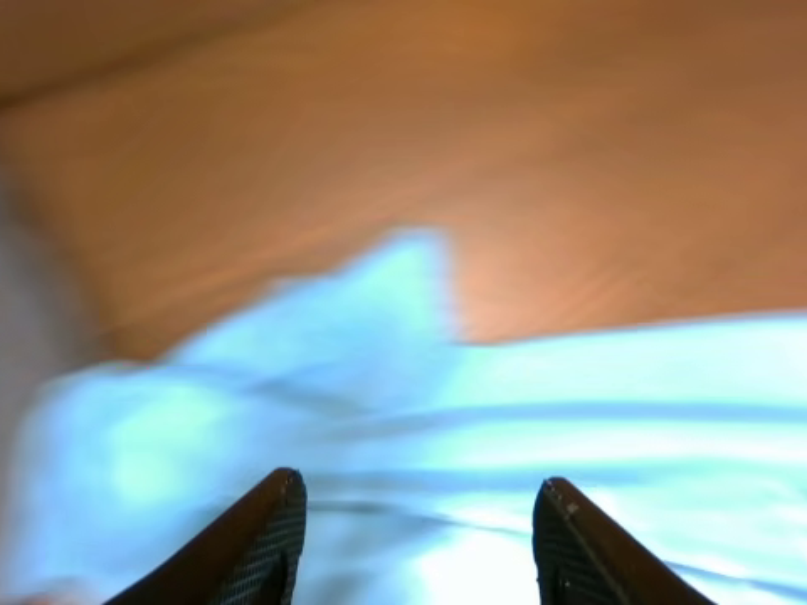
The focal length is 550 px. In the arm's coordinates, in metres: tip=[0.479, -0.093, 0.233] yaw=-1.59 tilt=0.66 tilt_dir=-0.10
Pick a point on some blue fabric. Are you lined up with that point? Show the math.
Blue fabric: at (752, 434)
Going straight down, the gripper lands at: (396, 440)
Gap right in the image ~ 0.226 m
Gap up in the image ~ 0.005 m
Image right, in the arm's axes = (cos(yaw), sin(yaw)) = (cos(-1.59), sin(-1.59)) = (-0.019, -1.000)
Image up, in the arm's axes = (-sin(yaw), cos(yaw)) = (1.000, -0.019)
Move = gap right * image right + gap up * image up = 0.226 * (-0.019, -1.000) + 0.005 * (1.000, -0.019) = (0.001, -0.226) m
New position = tip + move = (0.479, -0.093) + (0.001, -0.226) = (0.480, -0.319) m
Distance to move = sqrt(0.001**2 + (-0.226)**2) = 0.226 m
Lined up (within 0.02 m)? 0.226 >= 0.02, so no
